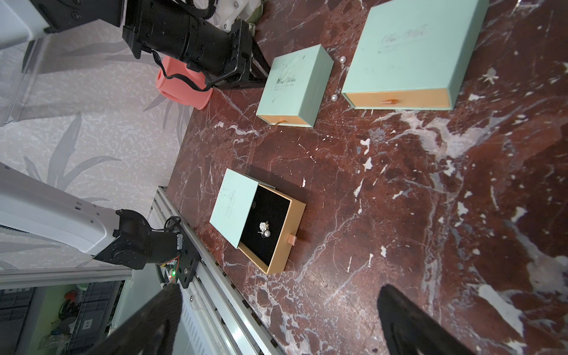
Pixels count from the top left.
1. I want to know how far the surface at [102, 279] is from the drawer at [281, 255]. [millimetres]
720 millimetres
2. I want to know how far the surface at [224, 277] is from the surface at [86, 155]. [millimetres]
549 millimetres
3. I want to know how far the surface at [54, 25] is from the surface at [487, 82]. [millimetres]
384 millimetres
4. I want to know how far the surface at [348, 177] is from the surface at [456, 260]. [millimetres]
110 millimetres
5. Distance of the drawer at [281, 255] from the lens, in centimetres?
24.3 centimetres
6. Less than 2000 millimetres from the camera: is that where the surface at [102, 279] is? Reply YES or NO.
YES
